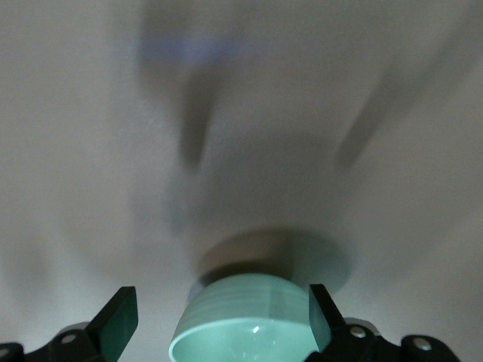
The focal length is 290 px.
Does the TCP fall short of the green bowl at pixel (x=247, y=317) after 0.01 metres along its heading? Yes
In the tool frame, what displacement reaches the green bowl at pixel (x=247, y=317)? Right by 0.014 metres / down by 0.035 metres / forward by 0.028 metres
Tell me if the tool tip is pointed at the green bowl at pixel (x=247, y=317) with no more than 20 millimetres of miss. No
